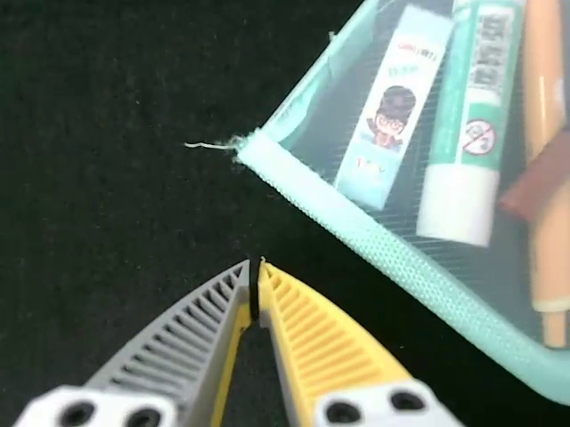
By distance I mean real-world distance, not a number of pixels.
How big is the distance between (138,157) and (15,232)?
52 mm

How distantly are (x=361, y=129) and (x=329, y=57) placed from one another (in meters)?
0.025

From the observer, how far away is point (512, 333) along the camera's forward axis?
4.31 inches

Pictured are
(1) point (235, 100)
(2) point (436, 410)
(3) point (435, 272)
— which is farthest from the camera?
(1) point (235, 100)

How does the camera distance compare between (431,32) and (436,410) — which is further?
(431,32)

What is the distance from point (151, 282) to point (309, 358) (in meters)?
0.069

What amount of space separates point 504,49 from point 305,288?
90mm

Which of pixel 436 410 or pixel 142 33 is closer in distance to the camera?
pixel 436 410

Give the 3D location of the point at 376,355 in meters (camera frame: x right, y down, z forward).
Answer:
(0.022, 0.032, 0.089)

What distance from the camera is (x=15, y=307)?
141 millimetres

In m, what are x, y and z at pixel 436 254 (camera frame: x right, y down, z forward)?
(0.047, 0.014, 0.118)

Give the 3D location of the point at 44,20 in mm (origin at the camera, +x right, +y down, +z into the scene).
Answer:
(-86, -70, 151)

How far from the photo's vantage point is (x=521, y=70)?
0.118 m

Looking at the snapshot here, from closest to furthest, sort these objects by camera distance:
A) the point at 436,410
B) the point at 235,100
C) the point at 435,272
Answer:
the point at 436,410 → the point at 435,272 → the point at 235,100

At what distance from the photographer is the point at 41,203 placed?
0.144 meters

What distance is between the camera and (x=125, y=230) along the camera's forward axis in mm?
140

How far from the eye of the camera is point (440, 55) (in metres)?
0.121

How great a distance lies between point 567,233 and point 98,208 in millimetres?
147

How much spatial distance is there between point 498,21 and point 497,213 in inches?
2.21

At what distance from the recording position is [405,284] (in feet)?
0.369

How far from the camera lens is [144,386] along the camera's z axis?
82 millimetres

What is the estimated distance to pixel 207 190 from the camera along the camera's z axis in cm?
13.8

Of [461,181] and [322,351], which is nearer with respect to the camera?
[322,351]
